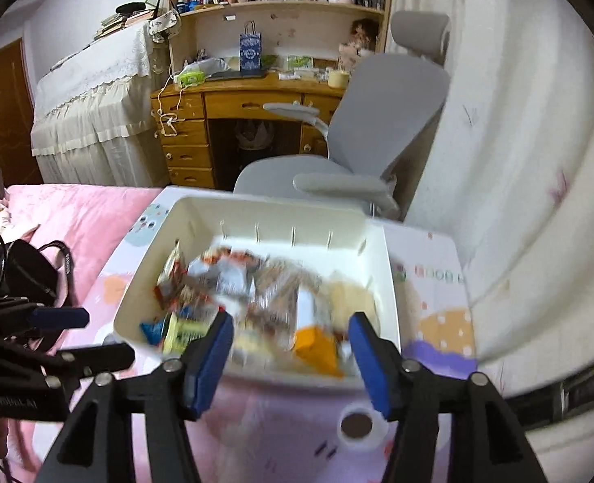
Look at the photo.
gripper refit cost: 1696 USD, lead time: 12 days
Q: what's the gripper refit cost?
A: The gripper refit costs 1696 USD.
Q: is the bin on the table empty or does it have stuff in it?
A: has packets in it
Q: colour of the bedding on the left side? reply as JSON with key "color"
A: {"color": "pink"}
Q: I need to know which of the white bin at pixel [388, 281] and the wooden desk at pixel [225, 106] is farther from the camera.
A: the wooden desk
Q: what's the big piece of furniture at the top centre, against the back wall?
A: It's a wooden desk with drawers and a shelf above it.
